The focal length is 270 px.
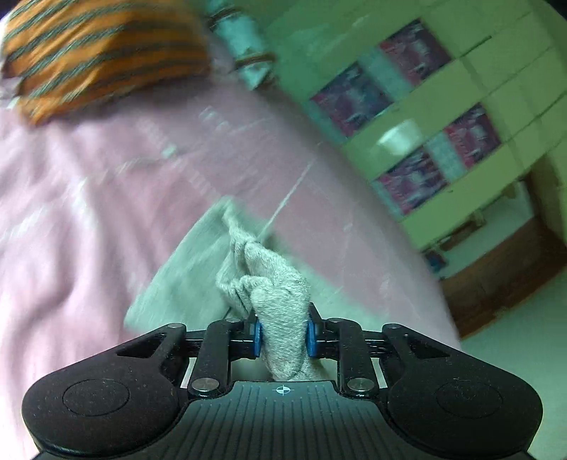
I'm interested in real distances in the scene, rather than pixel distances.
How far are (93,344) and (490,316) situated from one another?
303.6 cm

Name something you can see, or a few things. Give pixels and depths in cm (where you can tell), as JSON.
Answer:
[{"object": "orange striped pillow", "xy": [103, 53], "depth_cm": 16.0}, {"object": "pink bedsheet", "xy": [89, 198], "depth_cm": 15.2}, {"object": "small white patterned pillow", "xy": [245, 53], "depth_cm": 62.1}, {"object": "grey pants", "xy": [269, 272]}]

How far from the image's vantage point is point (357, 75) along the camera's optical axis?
1.477 meters

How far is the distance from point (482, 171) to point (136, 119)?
2.251 metres

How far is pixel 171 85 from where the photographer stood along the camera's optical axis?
34.3 centimetres

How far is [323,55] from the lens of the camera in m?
1.442

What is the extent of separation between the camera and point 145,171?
0.706ft

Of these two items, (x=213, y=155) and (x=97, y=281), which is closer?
(x=97, y=281)

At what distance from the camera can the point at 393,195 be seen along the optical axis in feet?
6.182

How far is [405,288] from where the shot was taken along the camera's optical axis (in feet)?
2.179

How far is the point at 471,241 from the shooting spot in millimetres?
4579

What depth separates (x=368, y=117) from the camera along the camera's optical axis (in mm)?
1619

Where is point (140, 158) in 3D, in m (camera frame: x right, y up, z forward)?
(-0.136, 0.084, 0.218)

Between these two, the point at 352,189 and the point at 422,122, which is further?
the point at 422,122

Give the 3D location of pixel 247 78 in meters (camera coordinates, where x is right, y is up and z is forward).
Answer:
(-0.102, 0.483, 0.653)

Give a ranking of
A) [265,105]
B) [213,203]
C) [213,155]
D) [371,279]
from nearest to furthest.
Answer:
[213,203] → [213,155] → [371,279] → [265,105]

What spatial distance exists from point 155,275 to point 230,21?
79.0cm

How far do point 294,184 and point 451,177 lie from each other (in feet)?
5.984
